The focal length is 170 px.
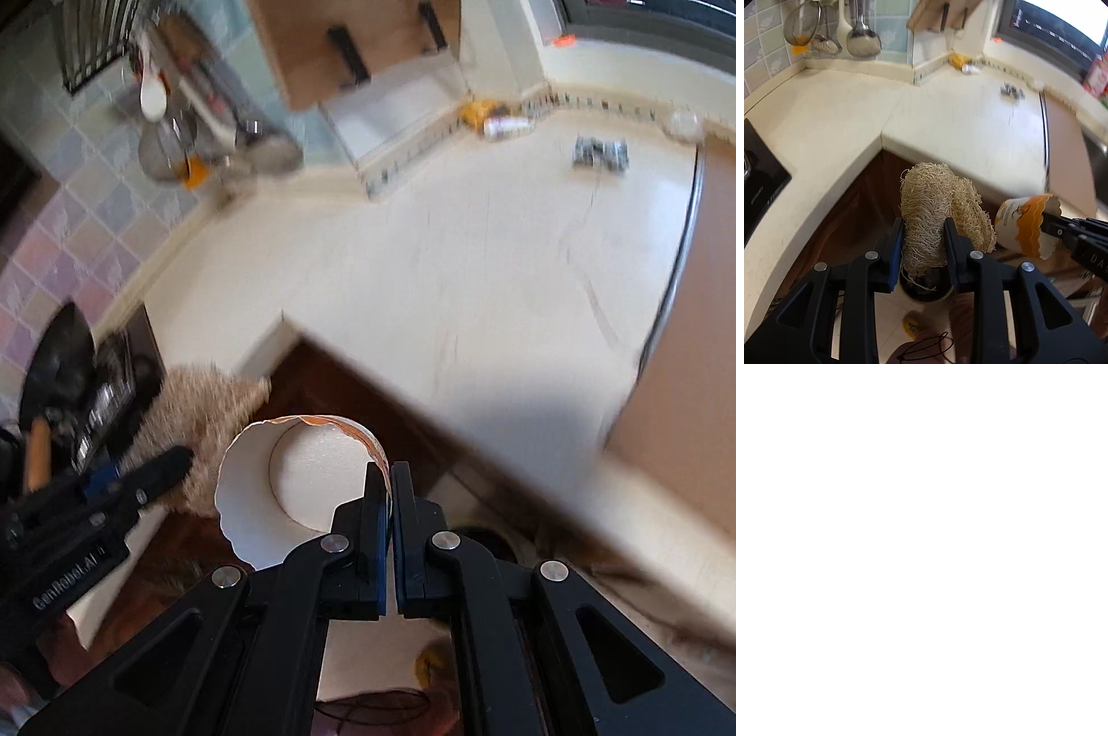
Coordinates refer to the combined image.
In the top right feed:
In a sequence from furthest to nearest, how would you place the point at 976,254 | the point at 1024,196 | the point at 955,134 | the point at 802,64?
the point at 802,64 > the point at 955,134 > the point at 1024,196 > the point at 976,254

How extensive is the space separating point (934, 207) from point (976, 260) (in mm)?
55

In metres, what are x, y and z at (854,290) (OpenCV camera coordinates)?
(-0.028, 0.043, 0.055)

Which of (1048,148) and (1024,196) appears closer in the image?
(1024,196)

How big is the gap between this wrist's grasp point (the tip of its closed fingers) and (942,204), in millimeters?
21

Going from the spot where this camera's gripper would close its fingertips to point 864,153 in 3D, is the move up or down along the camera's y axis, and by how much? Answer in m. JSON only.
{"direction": "up", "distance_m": 0.077}

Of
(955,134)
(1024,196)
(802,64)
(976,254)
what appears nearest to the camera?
(976,254)

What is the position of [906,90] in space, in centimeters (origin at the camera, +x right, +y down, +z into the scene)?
(-4.8, -21.9, 37.5)

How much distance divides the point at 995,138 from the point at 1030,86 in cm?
46.0

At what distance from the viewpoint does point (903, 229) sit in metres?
0.117

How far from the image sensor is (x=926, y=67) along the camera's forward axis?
0.386 metres

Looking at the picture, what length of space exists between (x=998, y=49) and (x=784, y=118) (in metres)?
0.751

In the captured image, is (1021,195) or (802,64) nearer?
(1021,195)

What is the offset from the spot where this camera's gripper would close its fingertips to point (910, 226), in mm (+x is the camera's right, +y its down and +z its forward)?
(-10, -2, -15)

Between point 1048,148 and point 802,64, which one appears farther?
point 802,64

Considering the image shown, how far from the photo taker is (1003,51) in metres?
0.473

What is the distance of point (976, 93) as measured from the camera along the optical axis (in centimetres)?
41.5

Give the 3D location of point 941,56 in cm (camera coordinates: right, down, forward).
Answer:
(4.9, -38.2, 42.4)

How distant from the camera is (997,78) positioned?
518mm

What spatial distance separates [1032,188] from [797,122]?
0.493 meters

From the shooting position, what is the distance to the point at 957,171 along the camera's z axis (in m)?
0.257

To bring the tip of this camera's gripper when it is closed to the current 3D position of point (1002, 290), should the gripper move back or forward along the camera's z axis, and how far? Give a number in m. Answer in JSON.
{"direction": "back", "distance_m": 0.078}

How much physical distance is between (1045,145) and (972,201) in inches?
12.07

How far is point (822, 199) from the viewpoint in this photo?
0.691 feet

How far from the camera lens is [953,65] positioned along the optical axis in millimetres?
491

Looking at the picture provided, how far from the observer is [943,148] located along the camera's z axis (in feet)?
0.904

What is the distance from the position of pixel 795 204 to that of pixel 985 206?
294mm
